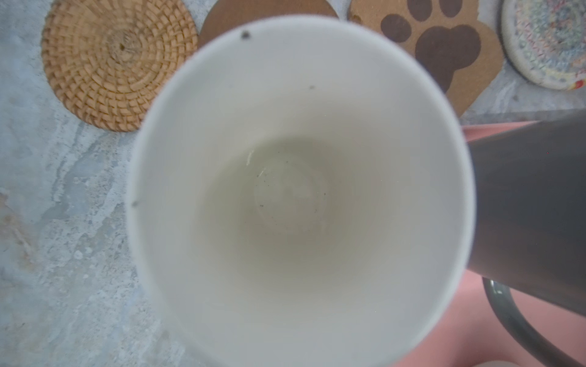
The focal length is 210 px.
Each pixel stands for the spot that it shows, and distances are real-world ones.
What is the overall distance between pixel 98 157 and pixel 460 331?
30.1cm

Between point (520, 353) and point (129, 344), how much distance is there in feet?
0.98

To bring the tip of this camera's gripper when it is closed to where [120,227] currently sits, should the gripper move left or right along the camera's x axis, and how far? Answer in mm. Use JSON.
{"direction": "left", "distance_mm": 121}

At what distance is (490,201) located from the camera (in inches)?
3.60

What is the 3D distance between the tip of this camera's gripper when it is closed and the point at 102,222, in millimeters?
148

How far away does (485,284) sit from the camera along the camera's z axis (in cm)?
13.1

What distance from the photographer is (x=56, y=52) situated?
0.14 metres

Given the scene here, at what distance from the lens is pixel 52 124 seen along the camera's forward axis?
14.8cm

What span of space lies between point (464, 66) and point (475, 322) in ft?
0.61

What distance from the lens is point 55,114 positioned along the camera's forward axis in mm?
148

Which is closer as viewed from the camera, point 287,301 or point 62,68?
point 287,301

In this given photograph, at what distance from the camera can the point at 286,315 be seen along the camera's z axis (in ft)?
0.22

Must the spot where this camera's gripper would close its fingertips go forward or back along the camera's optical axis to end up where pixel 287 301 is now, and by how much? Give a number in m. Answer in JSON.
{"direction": "back", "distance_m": 0.020}

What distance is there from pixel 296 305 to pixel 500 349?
0.20 meters

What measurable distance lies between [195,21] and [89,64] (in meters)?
0.08

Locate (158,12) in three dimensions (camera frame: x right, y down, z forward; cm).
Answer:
(-9.3, -11.8, 14.8)

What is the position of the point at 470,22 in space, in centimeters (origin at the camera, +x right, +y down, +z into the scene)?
(14.4, -12.2, 16.2)

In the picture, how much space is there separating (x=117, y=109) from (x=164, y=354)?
0.17m

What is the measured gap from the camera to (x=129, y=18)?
0.15m

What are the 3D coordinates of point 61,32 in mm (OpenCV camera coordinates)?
(-159, -102, 144)

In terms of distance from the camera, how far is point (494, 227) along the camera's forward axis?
8.9cm

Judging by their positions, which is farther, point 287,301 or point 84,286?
point 84,286

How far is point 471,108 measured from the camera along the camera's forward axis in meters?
0.17

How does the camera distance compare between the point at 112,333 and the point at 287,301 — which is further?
the point at 112,333

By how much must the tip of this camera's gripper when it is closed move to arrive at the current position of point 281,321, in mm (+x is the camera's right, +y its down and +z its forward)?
(-1, -13, -31)
